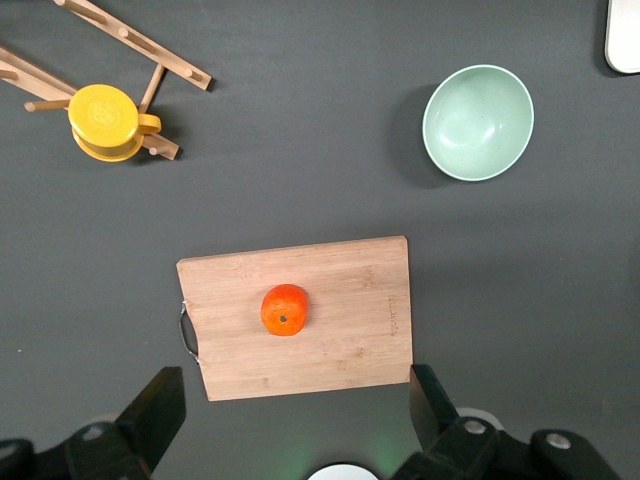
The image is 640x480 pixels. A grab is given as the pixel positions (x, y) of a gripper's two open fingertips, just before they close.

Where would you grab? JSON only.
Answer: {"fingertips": [[66, 132], [130, 90]]}

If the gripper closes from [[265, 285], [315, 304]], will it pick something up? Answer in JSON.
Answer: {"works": false, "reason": "slips"}

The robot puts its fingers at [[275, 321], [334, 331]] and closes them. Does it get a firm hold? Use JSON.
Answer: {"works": false, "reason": "finger_hits_object"}

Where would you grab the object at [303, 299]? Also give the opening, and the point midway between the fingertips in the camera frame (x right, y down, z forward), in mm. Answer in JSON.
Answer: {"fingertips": [[255, 303], [313, 314]], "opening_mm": 84, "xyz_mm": [-54, 91, 546]}

